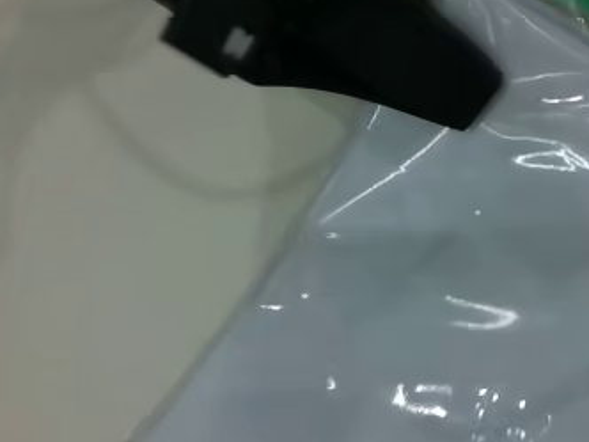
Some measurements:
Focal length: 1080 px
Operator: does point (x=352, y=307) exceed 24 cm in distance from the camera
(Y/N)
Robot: Y
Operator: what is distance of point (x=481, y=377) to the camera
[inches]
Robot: 12.4 in
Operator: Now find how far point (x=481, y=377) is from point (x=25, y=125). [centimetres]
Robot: 22.4 cm
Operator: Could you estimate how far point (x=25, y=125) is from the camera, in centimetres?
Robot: 44.5 cm
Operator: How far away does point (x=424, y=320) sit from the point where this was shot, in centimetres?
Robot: 32.9 cm
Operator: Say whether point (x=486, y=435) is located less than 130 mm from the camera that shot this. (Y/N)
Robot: N
